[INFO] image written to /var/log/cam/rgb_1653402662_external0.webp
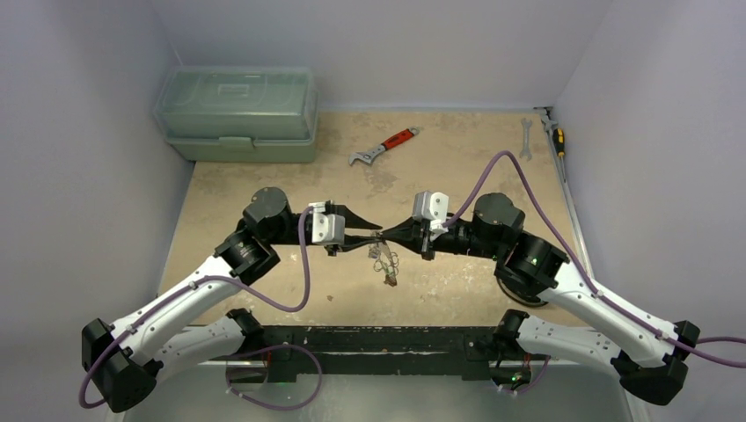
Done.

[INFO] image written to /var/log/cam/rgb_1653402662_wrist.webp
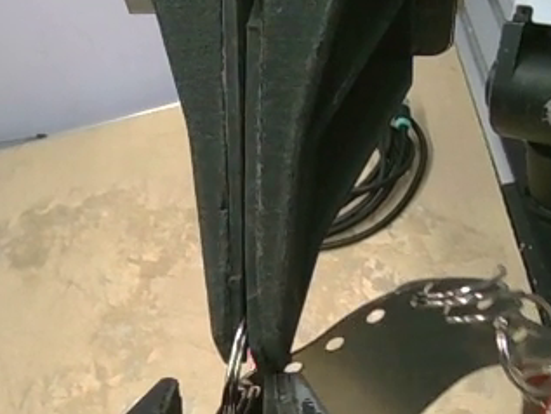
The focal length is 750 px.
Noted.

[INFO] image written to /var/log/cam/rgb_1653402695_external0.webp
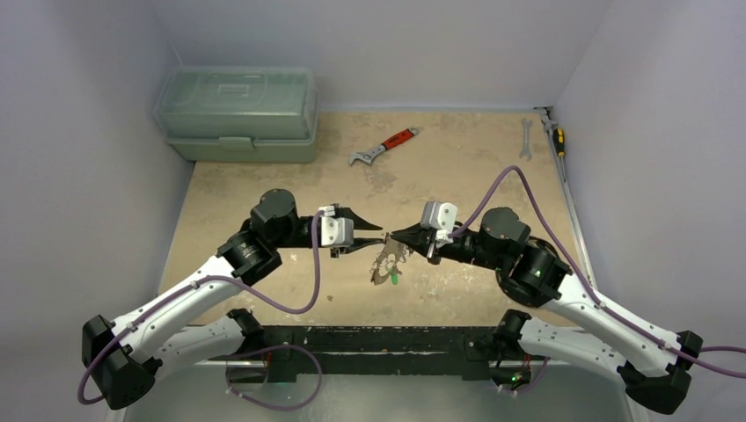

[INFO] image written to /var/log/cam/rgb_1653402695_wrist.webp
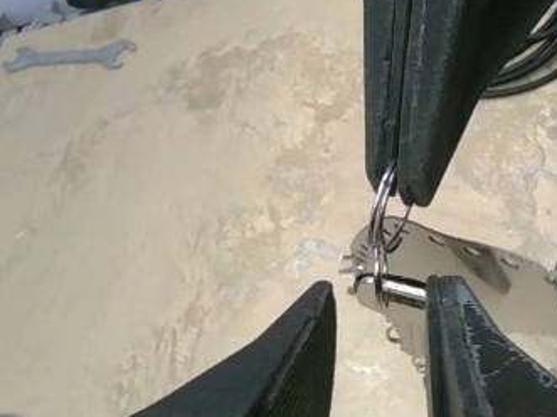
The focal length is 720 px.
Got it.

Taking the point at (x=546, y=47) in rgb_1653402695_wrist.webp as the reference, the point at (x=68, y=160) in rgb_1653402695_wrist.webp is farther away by one hundred ninety-four millimetres.
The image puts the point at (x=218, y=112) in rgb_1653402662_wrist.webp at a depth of one hundred twenty-four millimetres.
